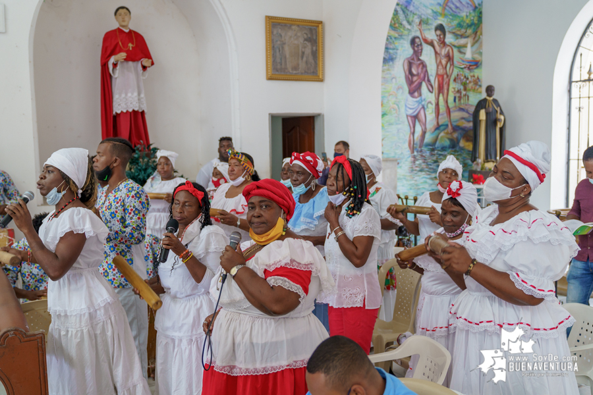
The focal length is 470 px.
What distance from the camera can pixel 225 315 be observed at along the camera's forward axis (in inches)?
88.2

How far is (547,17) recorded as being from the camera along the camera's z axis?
34.3 feet

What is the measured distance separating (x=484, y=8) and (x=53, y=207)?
11.2m

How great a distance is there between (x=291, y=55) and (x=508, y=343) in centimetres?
682

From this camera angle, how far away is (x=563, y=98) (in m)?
10.6

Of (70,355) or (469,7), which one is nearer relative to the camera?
(70,355)

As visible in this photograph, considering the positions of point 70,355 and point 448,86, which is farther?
point 448,86

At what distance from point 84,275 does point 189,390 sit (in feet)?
3.30

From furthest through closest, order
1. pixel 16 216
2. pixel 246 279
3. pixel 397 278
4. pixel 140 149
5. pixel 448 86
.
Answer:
1. pixel 448 86
2. pixel 140 149
3. pixel 397 278
4. pixel 16 216
5. pixel 246 279

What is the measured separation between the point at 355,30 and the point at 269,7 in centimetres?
155

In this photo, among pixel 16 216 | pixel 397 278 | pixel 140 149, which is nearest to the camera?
pixel 16 216

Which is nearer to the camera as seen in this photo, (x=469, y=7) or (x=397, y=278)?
(x=397, y=278)

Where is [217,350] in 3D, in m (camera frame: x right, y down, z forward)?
(-0.37, 0.72, 2.18)

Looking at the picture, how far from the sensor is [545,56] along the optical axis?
34.8ft

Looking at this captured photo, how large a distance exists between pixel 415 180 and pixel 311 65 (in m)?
4.47

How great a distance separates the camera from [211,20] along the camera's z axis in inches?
320

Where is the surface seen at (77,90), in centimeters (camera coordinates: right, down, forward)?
(-371, -182, 789)

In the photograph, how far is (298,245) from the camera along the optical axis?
7.12ft

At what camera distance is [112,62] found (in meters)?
7.55

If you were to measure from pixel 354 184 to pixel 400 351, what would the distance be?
118 centimetres

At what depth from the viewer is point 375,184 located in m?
5.30

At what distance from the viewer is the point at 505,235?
2252 mm

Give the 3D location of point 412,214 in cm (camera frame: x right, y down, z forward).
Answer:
(266, 40, 1065)
